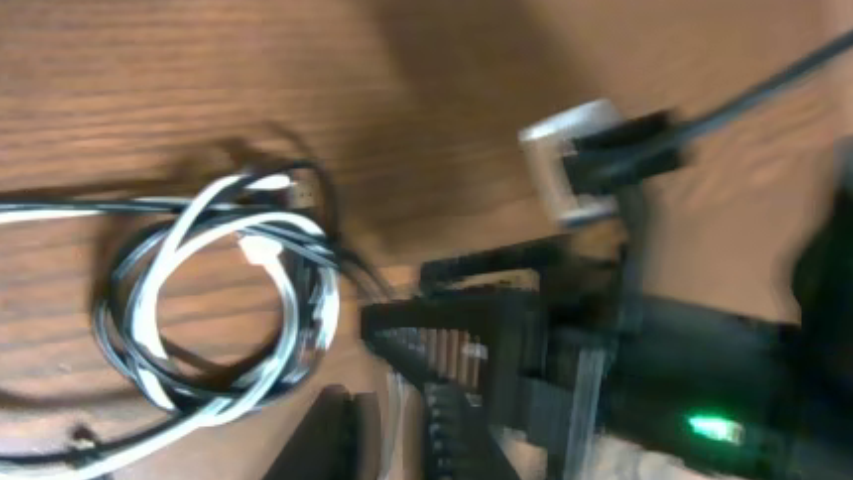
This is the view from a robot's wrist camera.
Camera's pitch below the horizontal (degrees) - 49°
